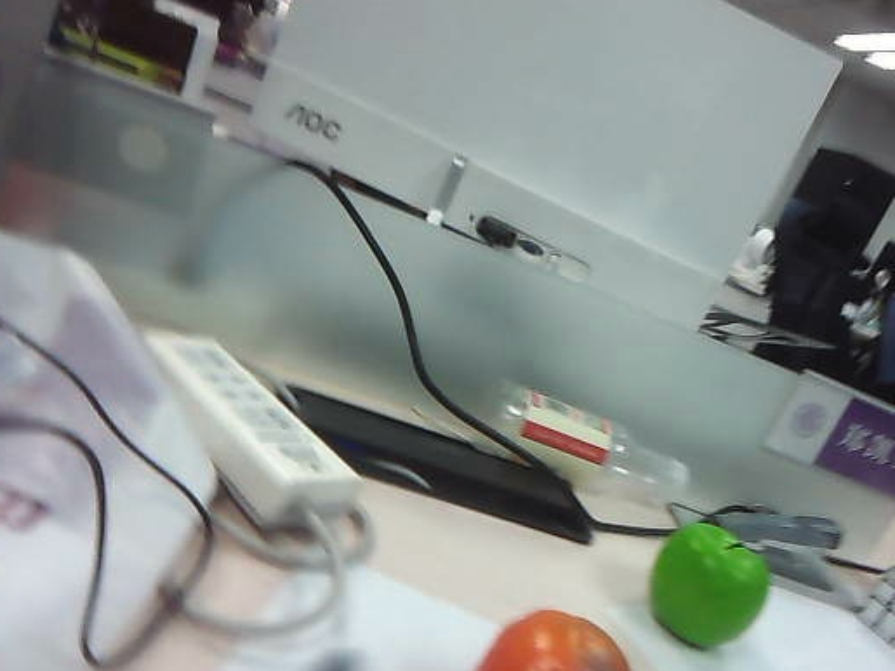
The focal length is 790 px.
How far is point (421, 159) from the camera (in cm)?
83.6
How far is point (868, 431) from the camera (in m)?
0.793
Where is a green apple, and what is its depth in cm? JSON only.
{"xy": [709, 584], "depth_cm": 52.4}
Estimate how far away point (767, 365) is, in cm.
75.6
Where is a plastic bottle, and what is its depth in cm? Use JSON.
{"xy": [596, 454], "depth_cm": 68.7}
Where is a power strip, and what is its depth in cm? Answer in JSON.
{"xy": [277, 466], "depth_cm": 44.3}
